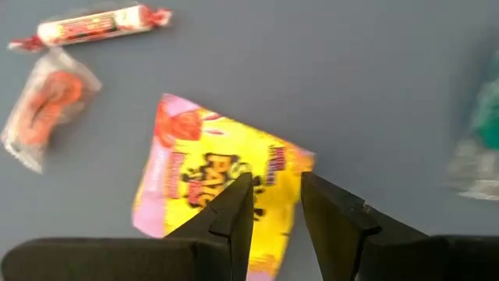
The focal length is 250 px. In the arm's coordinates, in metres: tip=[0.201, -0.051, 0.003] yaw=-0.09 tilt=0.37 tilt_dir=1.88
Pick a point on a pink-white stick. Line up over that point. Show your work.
Pink-white stick: at (98, 25)
Going straight down, the gripper lands at: (275, 186)
Offset right in the picture ≈ -0.091 m
Offset up in the picture ≈ 0.080 m
Picture right, in the arm's axes = (cos(yaw), sin(yaw)) = (cos(-0.09), sin(-0.09)) = (0.996, -0.090)
Picture up, in the arm's axes = (-sin(yaw), cos(yaw)) = (0.090, 0.996)
Move = offset right · picture right + offset up · picture up = -0.091 · (0.996, -0.090) + 0.080 · (0.090, 0.996) = (-0.083, 0.088) m
Goal = tip + move = (0.201, -0.051) + (-0.083, 0.088) = (0.118, 0.037) m
Distance to move = √((-0.083)² + 0.088²) = 0.121 m
Lined up before moving (within 0.02 m)? 0.121 ≥ 0.02, so no
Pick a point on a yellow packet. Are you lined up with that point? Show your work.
Yellow packet: at (204, 176)
Going straight down, the gripper lands at: (275, 186)
Offset right in the picture ≈ -0.033 m
Offset up in the picture ≈ 0.004 m
Picture right, in the arm's axes = (cos(yaw), sin(yaw)) = (cos(-0.09), sin(-0.09)) = (0.996, -0.090)
Picture up, in the arm's axes = (-sin(yaw), cos(yaw)) = (0.090, 0.996)
Move = offset right · picture right + offset up · picture up = -0.033 · (0.996, -0.090) + 0.004 · (0.090, 0.996) = (-0.033, 0.007) m
Goal = tip + move = (0.201, -0.051) + (-0.033, 0.007) = (0.168, -0.044) m
Distance to move = √((-0.033)² + 0.007²) = 0.034 m
Lined up (within 0.02 m)? 0.034 ≥ 0.02, so no
